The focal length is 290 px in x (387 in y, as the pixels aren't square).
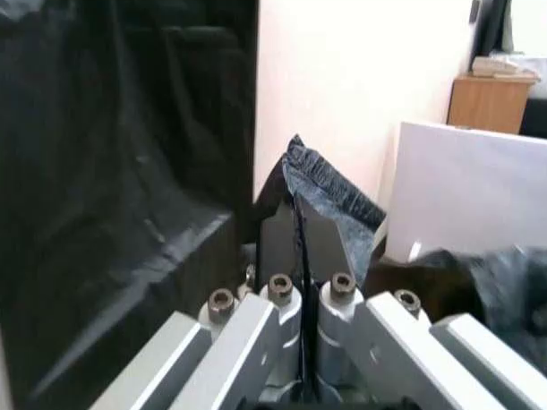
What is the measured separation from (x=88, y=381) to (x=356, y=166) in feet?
2.422

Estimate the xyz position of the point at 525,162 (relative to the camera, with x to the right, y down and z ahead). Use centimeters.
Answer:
(66.9, -8.5, 78.6)

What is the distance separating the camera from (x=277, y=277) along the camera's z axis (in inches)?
3.74

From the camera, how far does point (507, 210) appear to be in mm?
830

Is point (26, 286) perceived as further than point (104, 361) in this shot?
No

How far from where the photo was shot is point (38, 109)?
202mm

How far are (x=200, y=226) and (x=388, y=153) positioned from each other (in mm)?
813

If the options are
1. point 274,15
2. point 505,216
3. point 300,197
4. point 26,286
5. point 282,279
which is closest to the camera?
point 282,279

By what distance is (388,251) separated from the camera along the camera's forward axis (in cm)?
109.4

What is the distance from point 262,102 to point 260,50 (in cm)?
6.1

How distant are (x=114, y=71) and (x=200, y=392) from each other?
257mm

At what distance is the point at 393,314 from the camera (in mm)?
76

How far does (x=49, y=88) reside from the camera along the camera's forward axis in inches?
8.13

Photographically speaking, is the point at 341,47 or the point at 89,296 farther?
the point at 341,47

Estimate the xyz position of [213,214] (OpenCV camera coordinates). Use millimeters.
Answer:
(-83, 10, 400)

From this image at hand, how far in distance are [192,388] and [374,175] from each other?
3.160ft

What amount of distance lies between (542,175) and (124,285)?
981 millimetres

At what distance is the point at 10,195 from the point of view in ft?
0.632

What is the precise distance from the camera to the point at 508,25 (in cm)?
159.9

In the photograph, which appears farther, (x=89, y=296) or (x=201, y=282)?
(x=201, y=282)

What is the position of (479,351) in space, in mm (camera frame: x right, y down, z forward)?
(49, 26, 69)

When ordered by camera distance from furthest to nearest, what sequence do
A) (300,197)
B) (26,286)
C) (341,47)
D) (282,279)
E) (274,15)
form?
1. (341,47)
2. (274,15)
3. (26,286)
4. (300,197)
5. (282,279)

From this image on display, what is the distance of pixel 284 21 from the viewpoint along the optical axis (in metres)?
0.498
